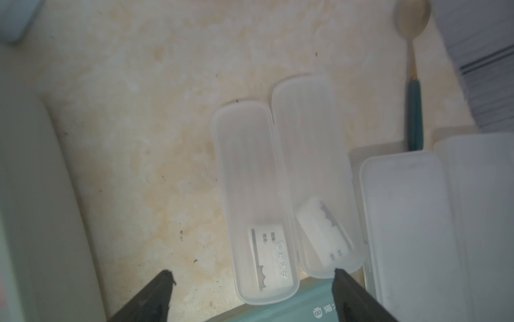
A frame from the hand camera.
Before approaching the gold spoon, the arm must first move 8 inches right and 6 inches up.
The remaining forward travel before the fingers are even with the gold spoon is 9 inches.
